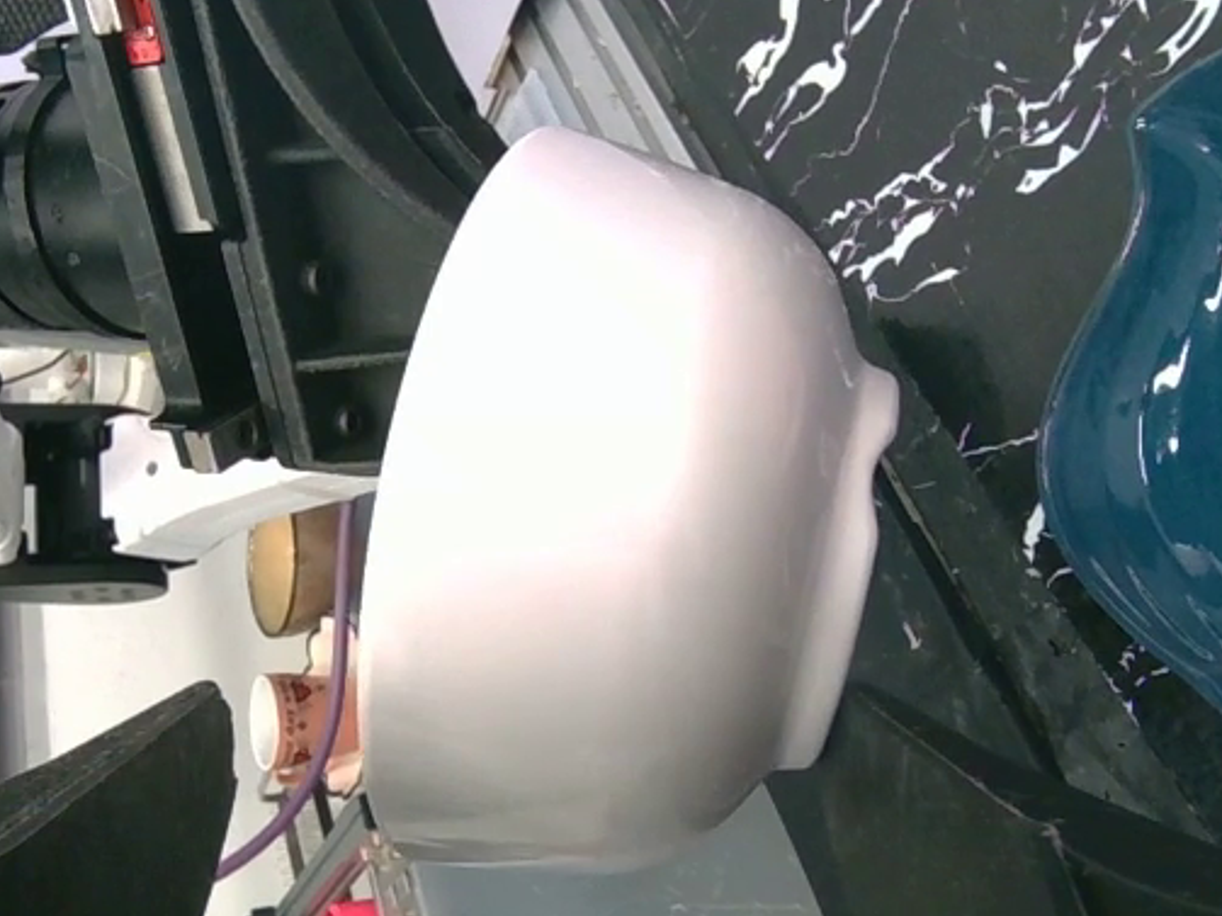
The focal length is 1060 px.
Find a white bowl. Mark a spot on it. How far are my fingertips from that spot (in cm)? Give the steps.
Where the fingertips would meet: at (527, 697), depth: about 14.9 cm
White bowl: at (620, 550), depth: about 11.0 cm
Forward = object depth - fingertip depth = 11.0 - 14.9 = -3.9 cm
Right of the fingertips: about 1.0 cm
Down from the fingertips: about -2.0 cm
Straight-line distance = sqrt(forward^2 + right^2 + down^2) = sqrt((-3.9)^2 + 1.0^2 + (-2.0)^2) = 4.5 cm
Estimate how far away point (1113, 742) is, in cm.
33.1
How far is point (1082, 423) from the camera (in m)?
0.302
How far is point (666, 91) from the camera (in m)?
0.523
